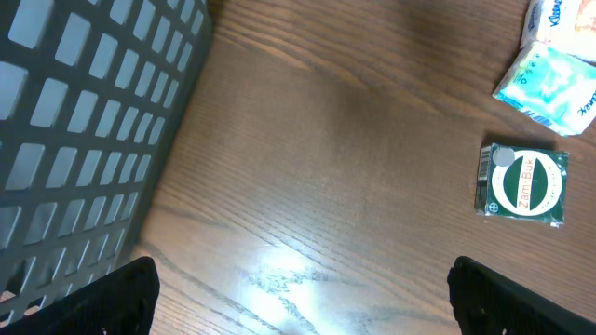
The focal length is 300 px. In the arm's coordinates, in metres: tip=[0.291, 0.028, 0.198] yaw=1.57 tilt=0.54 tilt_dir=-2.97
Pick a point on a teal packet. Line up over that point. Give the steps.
Teal packet: pixel (547, 87)
Spot straight below the gripper: (320, 218)
Gap right in the picture: about 0.194 m
Gap up in the picture: about 0.117 m
Picture right, in the arm's axes = (cos(yaw), sin(yaw)) = (cos(1.57), sin(1.57)) = (0.001, 1.000)
Picture up, in the arm's axes = (-sin(yaw), cos(yaw)) = (-1.000, 0.001)
Move = gap right * picture right + gap up * picture up = 0.194 * (0.001, 1.000) + 0.117 * (-1.000, 0.001) = (-0.117, 0.194) m
New position = tip + move = (0.291, 0.028) + (-0.117, 0.194) = (0.174, 0.222) m
Distance to move = sqrt((-0.117)^2 + 0.194^2) = 0.227 m
Lined up already (within 0.02 m)? 0.227 >= 0.02, so no
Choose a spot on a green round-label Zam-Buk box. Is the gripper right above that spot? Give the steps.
Green round-label Zam-Buk box: pixel (522, 172)
Spot straight below the gripper: (320, 218)
Gap right in the picture: about 0.175 m
Gap up in the picture: about 0.044 m
Picture right, in the arm's axes = (cos(yaw), sin(yaw)) = (cos(1.57), sin(1.57)) = (0.001, 1.000)
Picture up, in the arm's axes = (-sin(yaw), cos(yaw)) = (-1.000, 0.001)
Move = gap right * picture right + gap up * picture up = 0.175 * (0.001, 1.000) + 0.044 * (-1.000, 0.001) = (-0.044, 0.175) m
New position = tip + move = (0.291, 0.028) + (-0.044, 0.175) = (0.247, 0.203) m
Distance to move = sqrt((-0.044)^2 + 0.175^2) = 0.180 m
Lined up (within 0.02 m)? 0.180 >= 0.02, so no
